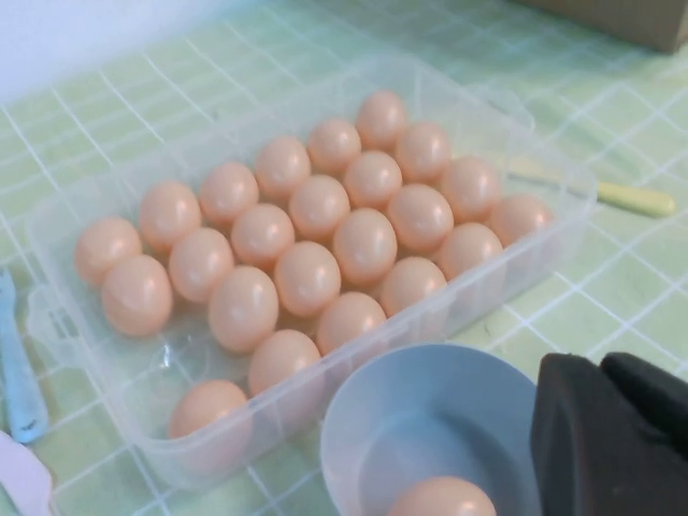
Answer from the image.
1. What distance is the point at x=486, y=18 from the camera at? In centimeters, please. Number only.
69.7
2. What distance is the point at x=402, y=116 from the camera at? In centimeters, please. Number only.
50.9
3. What distance is the point at x=314, y=165 from the camera at? In centimeters, please. Number only.
50.2
4. What distance is the point at x=253, y=272 from the camera at? In centimeters, please. Number only.
40.2
5. What distance is the point at x=86, y=391 from the camera at? In centimeters, please. Number only.
41.3
6. What distance is the point at x=618, y=270 from the camera at? In centimeters, please. Number only.
44.3
7. what depth is the point at x=249, y=429 at
In centimeters, please. Number only.
33.0
8. If you measured straight from the point at x=249, y=429 to the point at x=402, y=116 with a ruler, what would you get? In centimeters, please. Number only.
28.2
